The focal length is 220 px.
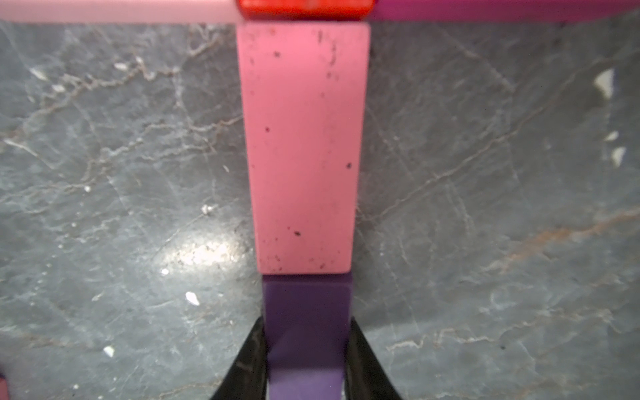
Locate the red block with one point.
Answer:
(305,7)

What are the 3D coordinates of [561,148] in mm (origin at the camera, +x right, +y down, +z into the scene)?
(82, -16, 72)

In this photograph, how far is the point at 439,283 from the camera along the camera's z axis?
3.55 inches

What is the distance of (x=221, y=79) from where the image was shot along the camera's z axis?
6.3 cm

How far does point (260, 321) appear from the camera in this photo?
3.46 inches

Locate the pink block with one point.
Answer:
(301,145)

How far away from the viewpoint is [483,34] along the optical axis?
60 mm

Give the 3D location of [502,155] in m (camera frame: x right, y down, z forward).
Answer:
(0.063, -0.014, 0.072)

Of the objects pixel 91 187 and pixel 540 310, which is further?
pixel 540 310

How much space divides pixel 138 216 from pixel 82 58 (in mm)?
45

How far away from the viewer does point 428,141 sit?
2.76 inches

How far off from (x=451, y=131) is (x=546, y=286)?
0.257 ft

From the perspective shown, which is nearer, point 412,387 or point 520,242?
point 520,242

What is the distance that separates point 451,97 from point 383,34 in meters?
0.026

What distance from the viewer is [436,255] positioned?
85 mm

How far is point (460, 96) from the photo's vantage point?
0.066 meters

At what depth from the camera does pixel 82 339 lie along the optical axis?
99mm

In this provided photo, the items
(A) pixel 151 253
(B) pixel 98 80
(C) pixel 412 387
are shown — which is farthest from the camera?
(C) pixel 412 387

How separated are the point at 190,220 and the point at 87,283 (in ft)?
0.171
